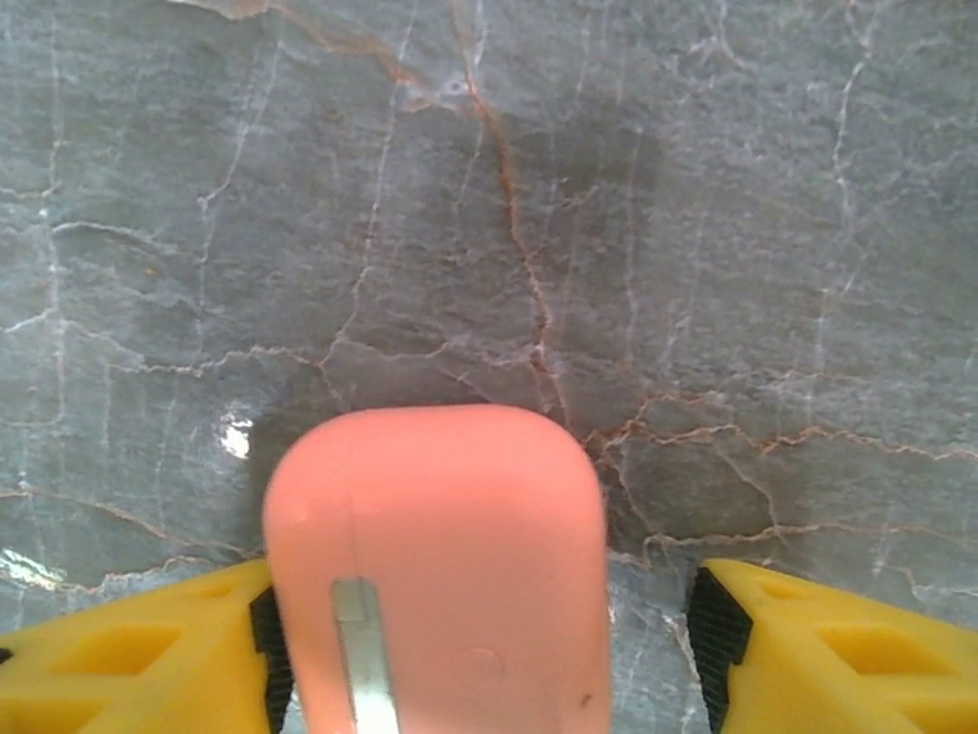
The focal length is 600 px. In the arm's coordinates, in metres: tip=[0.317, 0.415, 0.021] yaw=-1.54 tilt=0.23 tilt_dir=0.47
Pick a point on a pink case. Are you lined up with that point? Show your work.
Pink case: at (436, 566)
Where the gripper would land: (497, 586)
Error right in the picture ≈ -0.006 m
Error up in the picture ≈ 0.015 m
Picture right, in the arm's axes = (cos(yaw), sin(yaw)) = (cos(-1.54), sin(-1.54)) = (0.031, -1.000)
Picture up, in the arm's axes = (-sin(yaw), cos(yaw)) = (1.000, 0.031)
Move = error right * picture right + error up * picture up = -0.006 * (0.031, -1.000) + 0.015 * (1.000, 0.031) = (0.015, 0.006) m
Target = tip + move = (0.317, 0.415) + (0.015, 0.006) = (0.332, 0.421) m
Distance to move = sqrt(0.015^2 + 0.006^2) = 0.016 m
Lined up (within 0.02 m)? 0.016 < 0.02, so yes
